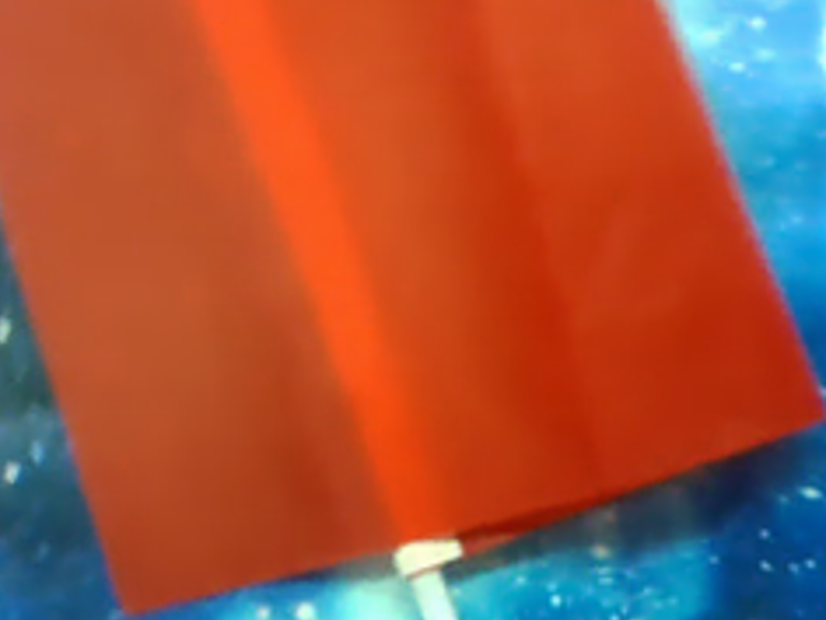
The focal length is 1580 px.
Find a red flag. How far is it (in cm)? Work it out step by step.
Pixel: (414, 324)
Opposite edges: (26, 287), (691, 82)
Span in pixels = sqrt((691 - 26)^2 + (287 - 82)^2) = 696 px
Physical span: about 11.5 cm
Depth = focal length * physical span / span in pixels = 1580 * 11.5 / 696 = 26.1 cm
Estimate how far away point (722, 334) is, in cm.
26.5
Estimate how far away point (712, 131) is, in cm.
26.4
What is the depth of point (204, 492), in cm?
26.4
